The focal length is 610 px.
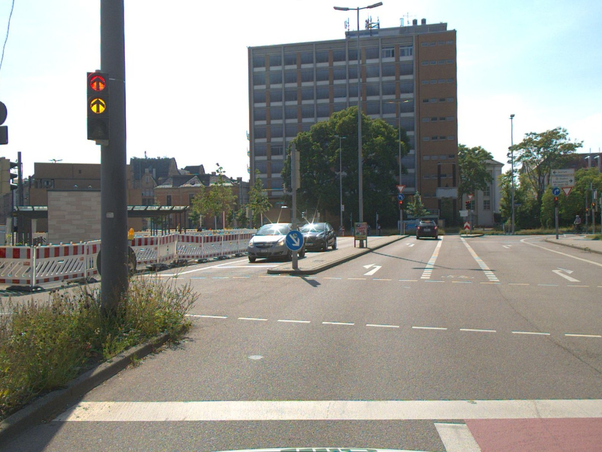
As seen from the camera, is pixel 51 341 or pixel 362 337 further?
pixel 362 337

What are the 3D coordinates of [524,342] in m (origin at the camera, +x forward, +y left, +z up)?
(7.93, -2.91, -1.44)

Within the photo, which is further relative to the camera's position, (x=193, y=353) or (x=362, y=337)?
(x=362, y=337)

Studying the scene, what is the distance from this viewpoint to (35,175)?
5915 cm

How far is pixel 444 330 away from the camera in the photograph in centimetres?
882

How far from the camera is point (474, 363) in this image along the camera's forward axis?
671 cm

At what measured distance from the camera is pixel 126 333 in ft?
23.8

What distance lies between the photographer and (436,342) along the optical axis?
7774mm

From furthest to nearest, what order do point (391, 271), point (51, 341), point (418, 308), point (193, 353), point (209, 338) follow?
point (391, 271) > point (418, 308) > point (209, 338) > point (193, 353) > point (51, 341)

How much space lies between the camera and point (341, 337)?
829 centimetres

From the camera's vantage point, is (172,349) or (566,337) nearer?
(172,349)

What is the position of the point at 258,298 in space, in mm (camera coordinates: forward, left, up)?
(12151, 858, -1390)

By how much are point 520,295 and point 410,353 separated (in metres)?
6.31

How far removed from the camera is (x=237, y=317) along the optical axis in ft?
32.4

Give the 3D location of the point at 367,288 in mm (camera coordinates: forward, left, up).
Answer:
(14008, -1538, -1378)

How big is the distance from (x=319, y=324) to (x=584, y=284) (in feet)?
29.6

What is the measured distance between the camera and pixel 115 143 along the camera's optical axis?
7790 millimetres

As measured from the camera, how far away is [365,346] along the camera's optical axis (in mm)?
7592

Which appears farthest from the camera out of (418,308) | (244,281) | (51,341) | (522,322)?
(244,281)

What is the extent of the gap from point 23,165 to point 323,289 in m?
40.5

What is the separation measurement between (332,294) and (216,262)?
12322 millimetres

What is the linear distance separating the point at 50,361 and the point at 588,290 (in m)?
12.3

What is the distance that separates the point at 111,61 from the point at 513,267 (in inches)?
649
